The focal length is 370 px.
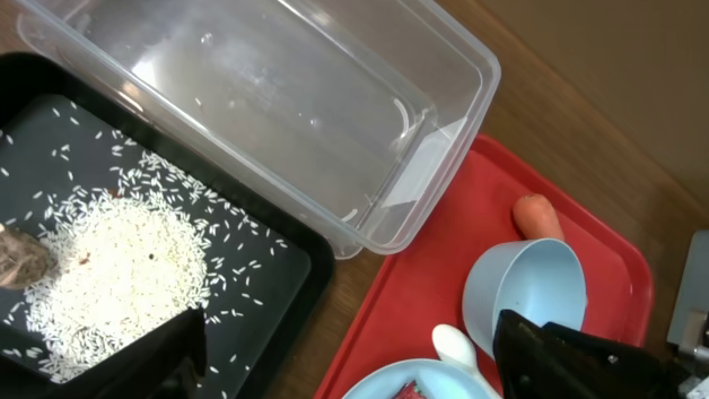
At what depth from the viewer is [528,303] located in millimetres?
362

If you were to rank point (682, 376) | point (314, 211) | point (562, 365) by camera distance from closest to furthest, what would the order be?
point (562, 365) < point (314, 211) < point (682, 376)

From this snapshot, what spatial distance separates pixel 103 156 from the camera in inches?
10.98

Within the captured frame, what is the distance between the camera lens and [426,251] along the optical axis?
0.348m

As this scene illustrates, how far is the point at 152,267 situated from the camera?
0.270 m

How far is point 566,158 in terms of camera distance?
43.0 cm

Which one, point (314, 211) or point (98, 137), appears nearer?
point (314, 211)

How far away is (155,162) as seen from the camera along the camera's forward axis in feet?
0.951

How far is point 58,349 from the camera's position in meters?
0.246

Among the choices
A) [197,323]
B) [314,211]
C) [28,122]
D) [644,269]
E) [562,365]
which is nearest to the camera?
[562,365]

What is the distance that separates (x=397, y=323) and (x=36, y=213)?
0.959 feet

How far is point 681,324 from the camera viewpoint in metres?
0.423

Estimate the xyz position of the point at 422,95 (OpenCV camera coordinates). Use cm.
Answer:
(6.8, -10.4, 36.6)

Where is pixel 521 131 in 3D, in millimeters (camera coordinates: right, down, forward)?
(190, -77, 416)

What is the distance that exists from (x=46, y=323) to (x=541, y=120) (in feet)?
1.640

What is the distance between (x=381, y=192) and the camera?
1.116ft

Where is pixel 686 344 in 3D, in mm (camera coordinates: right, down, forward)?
(374, 162, 409)

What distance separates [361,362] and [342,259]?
8.8 centimetres

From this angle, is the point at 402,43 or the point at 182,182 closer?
the point at 182,182

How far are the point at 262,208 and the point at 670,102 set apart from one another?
0.459 m

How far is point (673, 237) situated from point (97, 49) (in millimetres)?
622

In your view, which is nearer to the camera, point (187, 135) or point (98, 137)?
point (187, 135)

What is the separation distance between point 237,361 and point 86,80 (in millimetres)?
234
